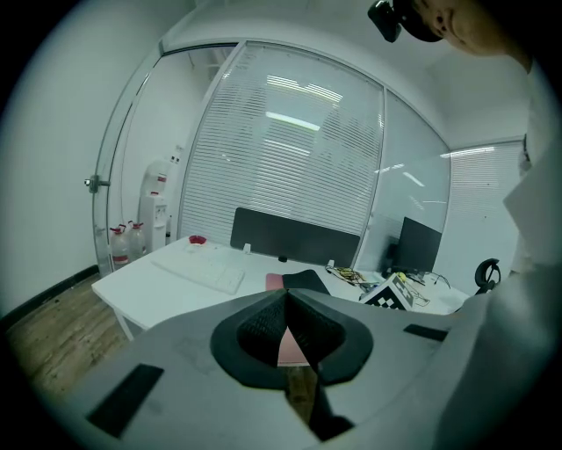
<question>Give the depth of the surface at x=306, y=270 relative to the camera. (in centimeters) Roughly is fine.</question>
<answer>66 cm</answer>
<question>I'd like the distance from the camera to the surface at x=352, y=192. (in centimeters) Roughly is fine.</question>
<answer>78 cm</answer>
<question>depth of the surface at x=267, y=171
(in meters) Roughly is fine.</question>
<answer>0.71 m</answer>
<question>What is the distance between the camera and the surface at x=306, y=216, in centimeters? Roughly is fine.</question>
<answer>78 cm</answer>
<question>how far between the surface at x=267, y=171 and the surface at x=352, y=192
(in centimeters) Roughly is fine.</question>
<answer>55 cm</answer>
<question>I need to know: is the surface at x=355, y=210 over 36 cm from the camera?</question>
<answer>Yes</answer>
